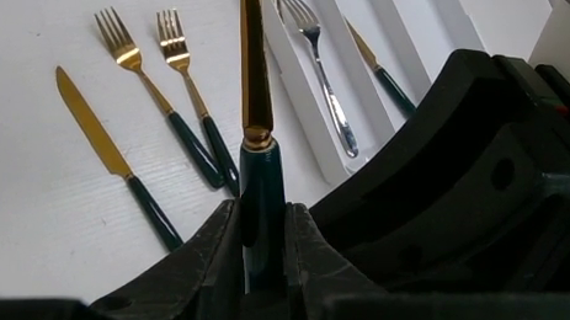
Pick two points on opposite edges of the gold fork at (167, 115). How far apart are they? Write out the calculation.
Real size ≈ 18.9 cm
Edge pixels: (99, 12), (215, 187)
Apparent size = √((215 - 99)² + (187 - 12)²) = 210 px
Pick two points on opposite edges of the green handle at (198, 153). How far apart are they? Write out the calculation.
Real size ≈ 8.2 cm
Edge pixels: (170, 113), (221, 186)
Apparent size = √((221 - 170)² + (186 - 113)²) = 89 px
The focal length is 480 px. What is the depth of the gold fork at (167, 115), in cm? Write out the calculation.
Depth = focal length · real size / apparent size = 480 · 18.9 / 210 = 43.2 cm
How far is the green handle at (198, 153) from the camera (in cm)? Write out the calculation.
Depth = focal length · real size / apparent size = 480 · 8.2 / 89 = 44.2 cm
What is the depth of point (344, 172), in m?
0.466
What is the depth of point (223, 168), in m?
0.446
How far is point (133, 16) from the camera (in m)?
0.457
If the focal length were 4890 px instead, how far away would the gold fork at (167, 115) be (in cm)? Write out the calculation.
Depth = focal length · real size / apparent size = 4890 · 18.9 / 210 = 440.1 cm
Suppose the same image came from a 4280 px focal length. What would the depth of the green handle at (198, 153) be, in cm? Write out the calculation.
Depth = focal length · real size / apparent size = 4280 · 8.2 / 89 = 394.3 cm
